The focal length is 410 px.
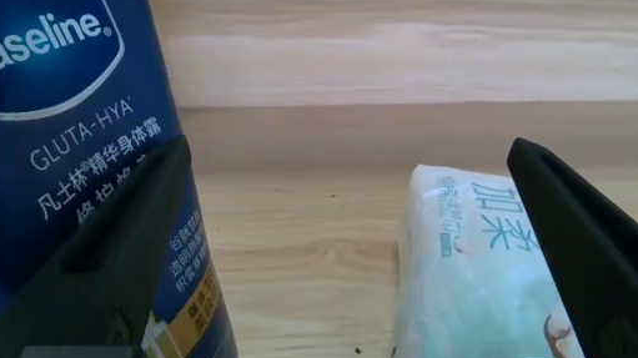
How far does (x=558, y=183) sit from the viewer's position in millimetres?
100

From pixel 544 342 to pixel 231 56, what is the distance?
0.340 meters

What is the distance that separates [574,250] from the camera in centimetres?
9.0

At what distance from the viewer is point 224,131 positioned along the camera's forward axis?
14.30 inches

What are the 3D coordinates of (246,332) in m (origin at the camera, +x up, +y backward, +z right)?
(-0.080, -0.214, -0.038)

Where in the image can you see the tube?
(63, 132)

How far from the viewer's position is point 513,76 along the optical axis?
1.327 ft

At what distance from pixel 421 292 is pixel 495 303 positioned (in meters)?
0.027

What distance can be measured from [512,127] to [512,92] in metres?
0.057

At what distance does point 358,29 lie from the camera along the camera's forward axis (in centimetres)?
36.9

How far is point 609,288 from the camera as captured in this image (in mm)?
79

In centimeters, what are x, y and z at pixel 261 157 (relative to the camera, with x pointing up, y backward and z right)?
(1.7, -33.1, -4.6)

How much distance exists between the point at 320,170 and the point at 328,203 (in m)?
0.038

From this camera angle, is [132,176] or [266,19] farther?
[266,19]

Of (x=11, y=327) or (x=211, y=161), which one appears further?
(x=211, y=161)

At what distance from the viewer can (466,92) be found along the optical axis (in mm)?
414

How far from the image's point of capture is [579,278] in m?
0.088

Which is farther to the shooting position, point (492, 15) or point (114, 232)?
point (492, 15)

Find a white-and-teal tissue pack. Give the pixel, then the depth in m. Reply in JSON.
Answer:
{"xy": [482, 276], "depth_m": 0.155}
